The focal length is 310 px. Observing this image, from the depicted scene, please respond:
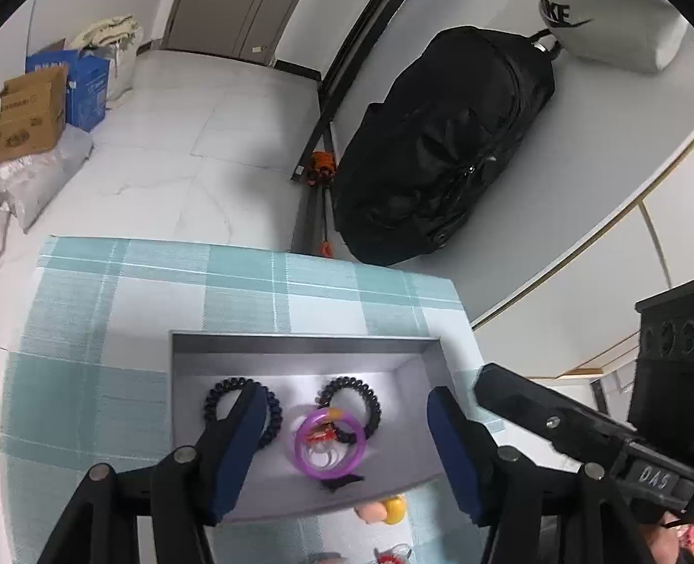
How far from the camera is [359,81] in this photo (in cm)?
108.8

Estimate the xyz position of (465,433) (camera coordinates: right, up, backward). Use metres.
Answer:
(0.035, -0.044, -0.080)

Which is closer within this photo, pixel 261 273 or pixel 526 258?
pixel 261 273

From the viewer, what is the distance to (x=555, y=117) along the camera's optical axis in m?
0.333

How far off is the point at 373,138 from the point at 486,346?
0.428 m

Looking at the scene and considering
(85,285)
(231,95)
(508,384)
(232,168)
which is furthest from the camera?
(231,95)

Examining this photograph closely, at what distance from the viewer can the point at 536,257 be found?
0.361 meters

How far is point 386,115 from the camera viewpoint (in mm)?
462

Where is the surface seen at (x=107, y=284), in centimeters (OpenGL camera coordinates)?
(-18.2, 0.4, -18.8)

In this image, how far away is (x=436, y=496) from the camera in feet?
0.663

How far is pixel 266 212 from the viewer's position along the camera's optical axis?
93.1cm

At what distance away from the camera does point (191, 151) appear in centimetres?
95.1

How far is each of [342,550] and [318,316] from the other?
18.7 cm

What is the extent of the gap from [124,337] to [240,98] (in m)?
1.562

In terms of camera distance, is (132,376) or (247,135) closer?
(132,376)

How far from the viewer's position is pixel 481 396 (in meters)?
0.121

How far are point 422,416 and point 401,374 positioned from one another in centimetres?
4.1

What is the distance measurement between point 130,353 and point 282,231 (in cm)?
76.9

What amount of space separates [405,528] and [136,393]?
214 mm

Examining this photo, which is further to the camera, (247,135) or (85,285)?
(247,135)

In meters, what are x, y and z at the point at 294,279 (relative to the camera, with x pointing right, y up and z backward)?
(-0.047, 0.002, -0.275)

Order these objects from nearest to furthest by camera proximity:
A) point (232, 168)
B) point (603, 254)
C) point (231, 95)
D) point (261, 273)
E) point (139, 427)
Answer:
1. point (139, 427)
2. point (261, 273)
3. point (603, 254)
4. point (232, 168)
5. point (231, 95)

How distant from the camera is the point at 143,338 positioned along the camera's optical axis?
0.182 m
